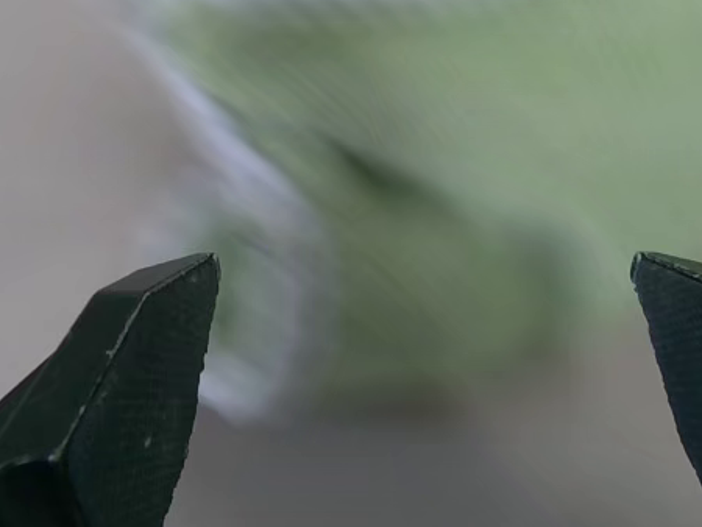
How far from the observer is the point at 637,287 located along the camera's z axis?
104 millimetres

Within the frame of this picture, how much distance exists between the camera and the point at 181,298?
87 millimetres

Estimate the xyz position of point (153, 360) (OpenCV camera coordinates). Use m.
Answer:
(-0.024, 0.012, 0.075)

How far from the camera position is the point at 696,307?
0.083 metres

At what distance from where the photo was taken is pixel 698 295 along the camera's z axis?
83 mm

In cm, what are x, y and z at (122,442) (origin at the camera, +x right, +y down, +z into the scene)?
(-2.4, 1.9, 6.7)

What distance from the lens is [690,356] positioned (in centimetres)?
8.6

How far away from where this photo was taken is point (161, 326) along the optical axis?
0.259 feet

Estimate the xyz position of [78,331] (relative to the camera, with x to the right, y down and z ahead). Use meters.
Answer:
(-0.030, 0.007, 0.070)

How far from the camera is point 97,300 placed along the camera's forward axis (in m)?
0.075

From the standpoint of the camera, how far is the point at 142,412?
7.2cm

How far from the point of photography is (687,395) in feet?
0.283
